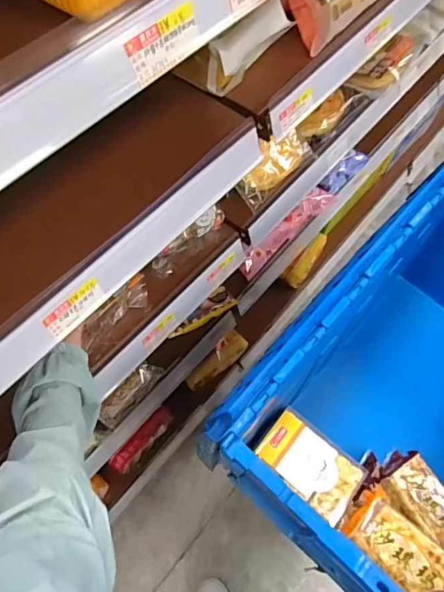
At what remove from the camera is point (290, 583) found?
3.992ft

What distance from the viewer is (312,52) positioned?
576mm

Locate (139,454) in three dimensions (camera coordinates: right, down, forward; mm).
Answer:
(-204, 385, 1112)

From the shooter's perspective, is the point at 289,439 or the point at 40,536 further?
the point at 289,439

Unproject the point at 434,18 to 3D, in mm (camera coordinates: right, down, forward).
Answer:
(442, -582, 984)

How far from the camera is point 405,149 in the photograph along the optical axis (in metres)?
1.59

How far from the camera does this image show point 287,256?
42.82 inches

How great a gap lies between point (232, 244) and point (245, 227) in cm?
3.8

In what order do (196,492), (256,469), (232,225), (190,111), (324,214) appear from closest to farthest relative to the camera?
1. (256,469)
2. (190,111)
3. (232,225)
4. (324,214)
5. (196,492)

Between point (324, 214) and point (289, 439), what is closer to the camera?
point (289, 439)

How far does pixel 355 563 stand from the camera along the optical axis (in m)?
0.48

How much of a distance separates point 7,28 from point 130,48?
9.0cm

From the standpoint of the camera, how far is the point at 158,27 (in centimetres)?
29.9

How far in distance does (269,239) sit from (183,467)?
69.6 centimetres

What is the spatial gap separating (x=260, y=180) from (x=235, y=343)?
24.23 inches

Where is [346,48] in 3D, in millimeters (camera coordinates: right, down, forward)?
(159, -319, 597)

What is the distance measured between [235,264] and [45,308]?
0.38 meters

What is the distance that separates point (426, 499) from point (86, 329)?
0.55 metres

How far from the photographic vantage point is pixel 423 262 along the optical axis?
96.2 centimetres

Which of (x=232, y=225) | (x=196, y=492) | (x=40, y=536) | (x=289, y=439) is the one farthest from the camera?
(x=196, y=492)

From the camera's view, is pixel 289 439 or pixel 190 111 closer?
pixel 190 111

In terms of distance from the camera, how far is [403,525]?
59.3 cm

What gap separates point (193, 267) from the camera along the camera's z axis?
2.329 ft
